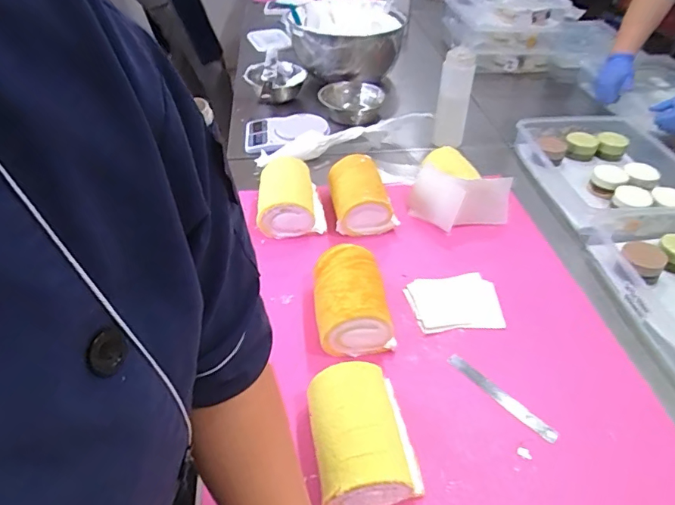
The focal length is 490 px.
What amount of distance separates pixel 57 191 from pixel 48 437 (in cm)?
10.1

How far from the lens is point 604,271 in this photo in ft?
2.697

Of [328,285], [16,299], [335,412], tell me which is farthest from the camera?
[328,285]

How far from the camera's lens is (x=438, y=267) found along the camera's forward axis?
2.760 ft

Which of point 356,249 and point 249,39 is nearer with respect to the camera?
point 356,249

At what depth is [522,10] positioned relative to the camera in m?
1.331

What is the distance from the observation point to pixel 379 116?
1.164 m

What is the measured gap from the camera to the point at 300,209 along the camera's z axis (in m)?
0.850

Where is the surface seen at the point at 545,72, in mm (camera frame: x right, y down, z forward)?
(614, -533, 1445)

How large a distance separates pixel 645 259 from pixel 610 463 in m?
0.371

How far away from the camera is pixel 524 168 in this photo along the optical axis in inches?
43.51

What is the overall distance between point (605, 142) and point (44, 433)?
1189 mm

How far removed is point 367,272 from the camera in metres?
0.713

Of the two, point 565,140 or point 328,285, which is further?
point 565,140

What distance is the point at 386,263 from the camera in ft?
2.750

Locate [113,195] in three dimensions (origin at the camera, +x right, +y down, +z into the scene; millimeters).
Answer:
(-98, -25, 214)

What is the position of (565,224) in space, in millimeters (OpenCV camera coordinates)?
(432, -52, 925)

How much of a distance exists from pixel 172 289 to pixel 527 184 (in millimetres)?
911

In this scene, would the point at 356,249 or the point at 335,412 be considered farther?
the point at 356,249

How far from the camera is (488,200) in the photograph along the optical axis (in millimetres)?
898

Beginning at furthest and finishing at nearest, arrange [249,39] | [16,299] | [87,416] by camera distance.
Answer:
1. [249,39]
2. [87,416]
3. [16,299]

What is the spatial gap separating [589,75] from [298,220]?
3.521ft

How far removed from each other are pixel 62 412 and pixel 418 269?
2.224 ft
